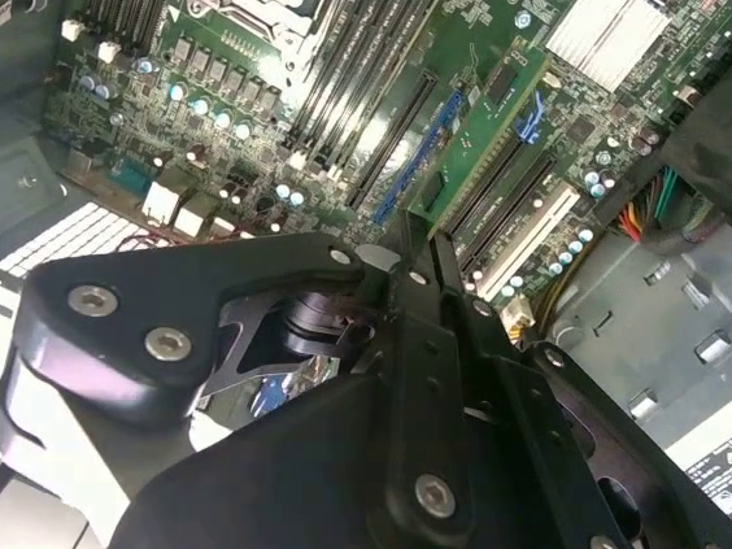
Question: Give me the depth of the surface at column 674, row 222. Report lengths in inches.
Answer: 9.6 inches

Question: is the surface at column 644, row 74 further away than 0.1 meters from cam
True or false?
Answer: true

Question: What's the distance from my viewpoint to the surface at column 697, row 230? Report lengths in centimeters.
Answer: 22.8 centimeters

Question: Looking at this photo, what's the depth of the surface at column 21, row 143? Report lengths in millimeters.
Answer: 264 millimeters

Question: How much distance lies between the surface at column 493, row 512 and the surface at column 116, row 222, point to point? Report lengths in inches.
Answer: 11.1 inches

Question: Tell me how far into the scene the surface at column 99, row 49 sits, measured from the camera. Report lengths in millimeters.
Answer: 273 millimeters

